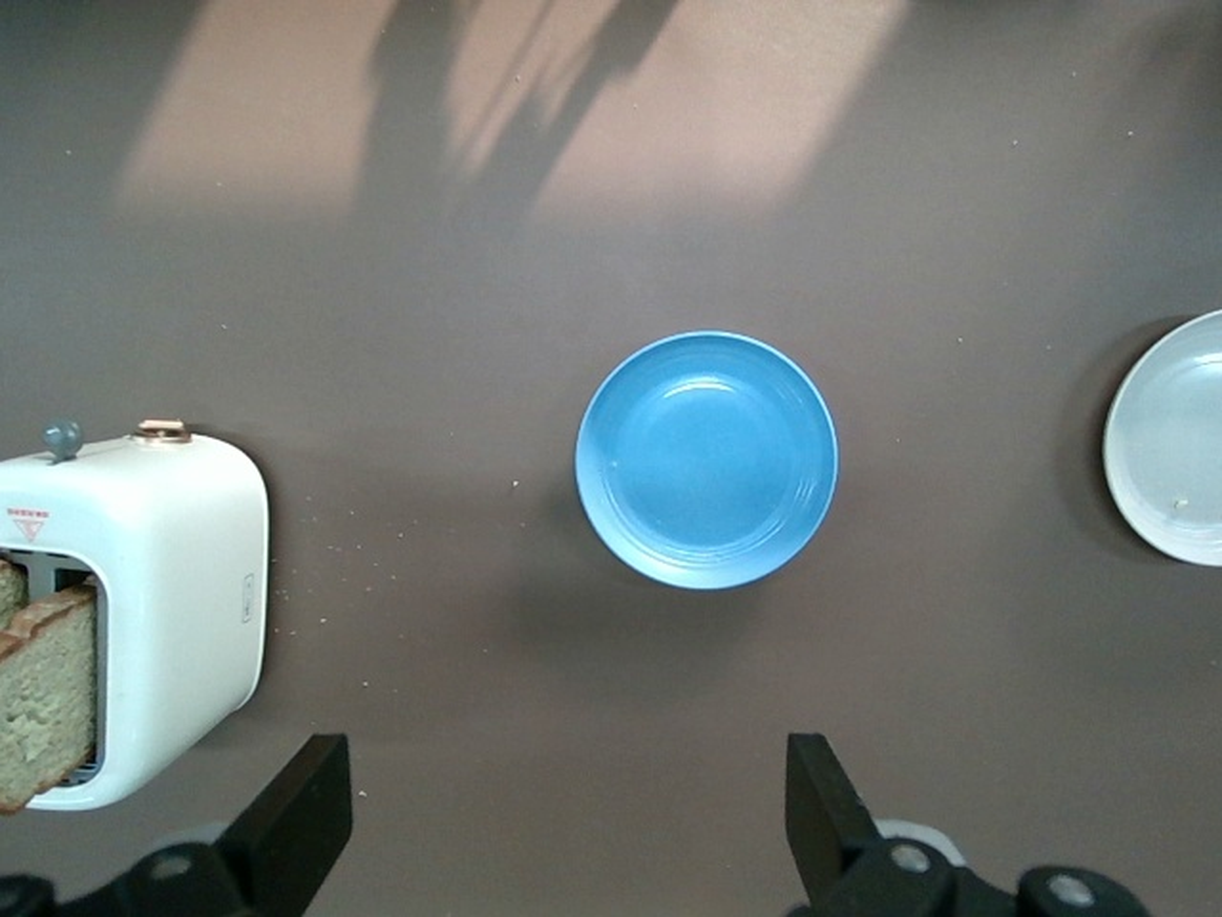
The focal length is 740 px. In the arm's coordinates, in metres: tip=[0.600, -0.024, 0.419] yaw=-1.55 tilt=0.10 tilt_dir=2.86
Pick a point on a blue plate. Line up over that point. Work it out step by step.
Blue plate: at (707, 440)
Spot straight below the gripper: (620, 448)
Offset right in the picture ≈ 0.068 m
Offset up in the picture ≈ 0.005 m
Picture right, in the arm's axes = (cos(yaw), sin(yaw)) = (cos(-1.55), sin(-1.55)) = (0.021, -1.000)
Picture up, in the arm's axes = (-sin(yaw), cos(yaw)) = (1.000, 0.021)
Move = offset right × picture right + offset up × picture up = 0.068 × (0.021, -1.000) + 0.005 × (1.000, 0.021) = (0.006, -0.068) m
Goal = tip + move = (0.600, -0.024) + (0.006, -0.068) = (0.606, -0.092) m
Distance to move = √(0.006² + (-0.068)²) = 0.068 m
Lined up before moving (within 0.02 m)? 0.068 ≥ 0.02, so no
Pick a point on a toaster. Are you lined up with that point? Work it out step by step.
Toaster: at (155, 511)
Spot straight below the gripper: (620, 448)
Offset right in the picture ≈ -0.283 m
Offset up in the picture ≈ -0.013 m
Picture right, in the arm's axes = (cos(yaw), sin(yaw)) = (cos(-1.55), sin(-1.55)) = (0.021, -1.000)
Picture up, in the arm's axes = (-sin(yaw), cos(yaw)) = (1.000, 0.021)
Move = offset right × picture right + offset up × picture up = -0.283 × (0.021, -1.000) + (-0.013) × (1.000, 0.021) = (-0.019, 0.283) m
Goal = tip + move = (0.600, -0.024) + (-0.019, 0.283) = (0.581, 0.259) m
Distance to move = √((-0.019)² + 0.283²) = 0.284 m
Lined up (within 0.02 m)? 0.284 ≥ 0.02, so no
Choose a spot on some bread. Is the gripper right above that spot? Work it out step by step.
Bread: at (48, 648)
Spot straight below the gripper: (620, 448)
Offset right in the picture ≈ -0.320 m
Offset up in the picture ≈ -0.079 m
Picture right, in the arm's axes = (cos(yaw), sin(yaw)) = (cos(-1.55), sin(-1.55)) = (0.021, -1.000)
Picture up, in the arm's axes = (-sin(yaw), cos(yaw)) = (1.000, 0.021)
Move = offset right × picture right + offset up × picture up = -0.320 × (0.021, -1.000) + (-0.079) × (1.000, 0.021) = (-0.086, 0.318) m
Goal = tip + move = (0.600, -0.024) + (-0.086, 0.318) = (0.514, 0.294) m
Distance to move = √((-0.086)² + 0.318²) = 0.329 m
Lined up (within 0.02 m)? 0.329 ≥ 0.02, so no
